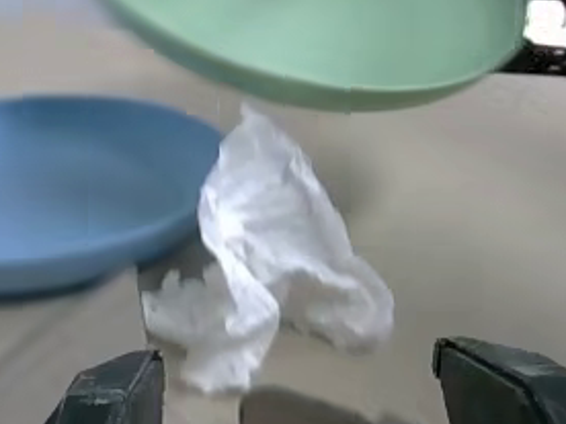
I want to know how far the point at 281,293 is from the camera. In cm, please. Format: JSON

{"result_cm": 25.5}

Can you tell me which is farther away, the point at 288,205 or the point at 214,11? Format: JSON

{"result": "point at 214,11"}

Farther one, the point at 261,322 or the point at 50,300? Format: JSON

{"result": "point at 50,300"}

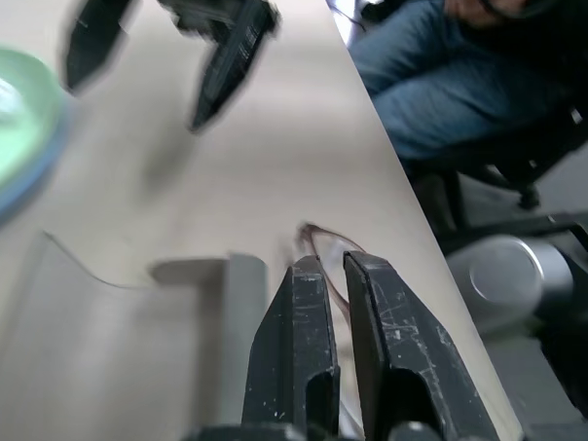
I want to know how far the point at 407,216 is from the camera. In cm, please. Format: JSON

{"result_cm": 22.7}

Can you tell me which is farther away, the point at 128,332 or the point at 40,62? Format: JSON

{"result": "point at 40,62"}

Farther one, the point at 18,128 or the point at 3,236? Format: JSON

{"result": "point at 18,128"}

